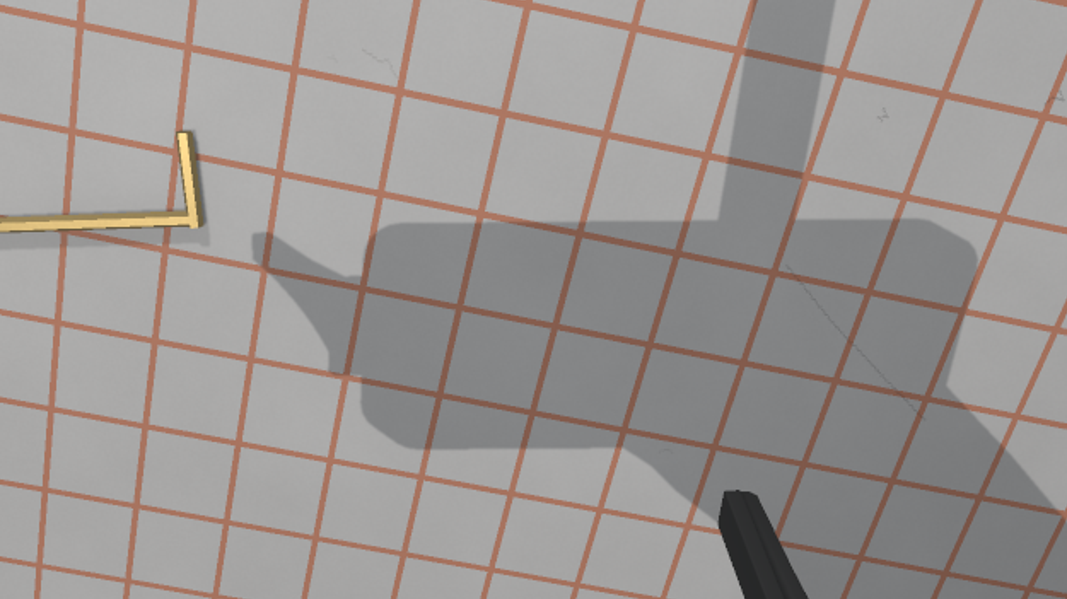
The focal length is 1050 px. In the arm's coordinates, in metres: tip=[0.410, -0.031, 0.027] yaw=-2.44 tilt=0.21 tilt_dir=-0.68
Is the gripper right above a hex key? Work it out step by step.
Hex key: at (103, 219)
Spot straight below the gripper: (385, 259)
Gap right in the picture ≈ -0.063 m
Gap up in the picture ≈ 0.011 m
Picture right, in the arm's axes = (cos(yaw), sin(yaw)) = (cos(-2.44), sin(-2.44)) = (-0.764, -0.645)
Picture up, in the arm's axes = (-sin(yaw), cos(yaw)) = (0.645, -0.764)
Move = gap right * picture right + gap up * picture up = -0.063 * (-0.764, -0.645) + 0.011 * (0.645, -0.764) = (0.055, 0.032) m
Target = tip + move = (0.410, -0.031) + (0.055, 0.032) = (0.465, 0.001) m
Length of the move = sqrt(0.055^2 + 0.032^2) = 0.064 m
Lined up (within 0.02 m)? 0.064 >= 0.02, so no
